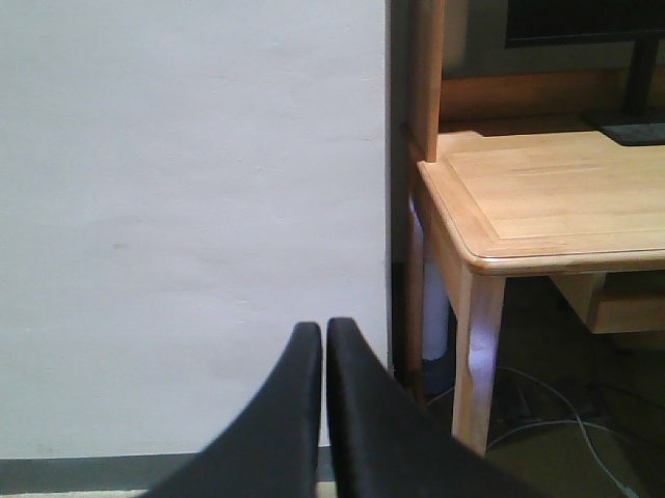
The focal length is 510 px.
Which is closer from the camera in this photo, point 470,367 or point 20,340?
point 470,367

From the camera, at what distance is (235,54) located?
0.727 m

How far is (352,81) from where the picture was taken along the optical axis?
74.3 cm

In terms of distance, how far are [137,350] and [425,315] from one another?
0.645m

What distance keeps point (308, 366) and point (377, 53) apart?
2.269 feet

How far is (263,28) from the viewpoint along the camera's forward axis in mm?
712

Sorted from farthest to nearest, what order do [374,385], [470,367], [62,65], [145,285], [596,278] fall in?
[145,285]
[62,65]
[470,367]
[596,278]
[374,385]

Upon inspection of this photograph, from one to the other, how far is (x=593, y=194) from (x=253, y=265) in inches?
20.62

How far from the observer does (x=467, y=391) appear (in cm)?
66.6

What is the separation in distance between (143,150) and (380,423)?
77.9cm

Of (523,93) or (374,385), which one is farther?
(523,93)

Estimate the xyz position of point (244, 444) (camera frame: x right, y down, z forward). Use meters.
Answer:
(-0.010, 0.030, 0.070)

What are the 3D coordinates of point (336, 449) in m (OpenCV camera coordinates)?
(0.003, 0.040, 0.093)

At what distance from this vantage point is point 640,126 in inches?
33.65

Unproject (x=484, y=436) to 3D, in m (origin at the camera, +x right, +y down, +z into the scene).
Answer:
(0.219, 0.281, 0.696)

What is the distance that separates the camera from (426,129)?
79.0cm

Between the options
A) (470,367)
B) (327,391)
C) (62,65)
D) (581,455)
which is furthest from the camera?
(581,455)

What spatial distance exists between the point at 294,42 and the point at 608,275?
494mm

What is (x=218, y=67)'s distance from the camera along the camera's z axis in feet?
2.410

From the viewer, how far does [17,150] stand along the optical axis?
0.787 meters

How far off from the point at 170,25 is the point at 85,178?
0.907 feet

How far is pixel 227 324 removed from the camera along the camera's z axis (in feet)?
3.074
